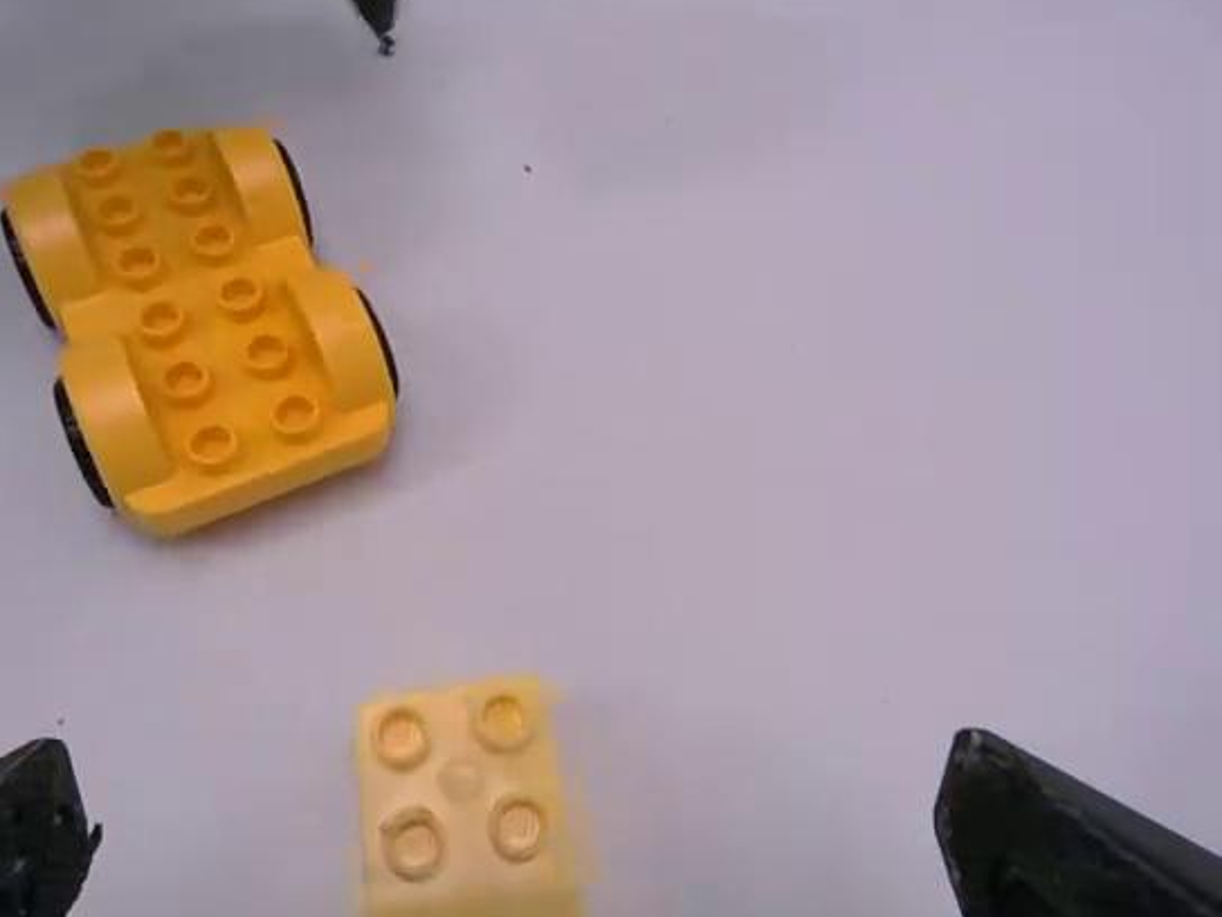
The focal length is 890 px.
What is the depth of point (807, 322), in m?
0.22
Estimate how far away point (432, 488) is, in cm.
18.4
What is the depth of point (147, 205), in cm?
18.9
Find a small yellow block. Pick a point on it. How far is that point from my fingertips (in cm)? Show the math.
Where the fingertips would meet: pixel (512, 785), depth: about 9.5 cm
Small yellow block: pixel (470, 859), depth: about 12.7 cm
Forward = object depth - fingertip depth = 12.7 - 9.5 = 3.2 cm
Right of the fingertips: about -0.6 cm
Down from the fingertips: about 2.3 cm
Distance = sqrt(forward^2 + right^2 + down^2) = sqrt(3.2^2 + (-0.6)^2 + 2.3^2) = 4.0 cm
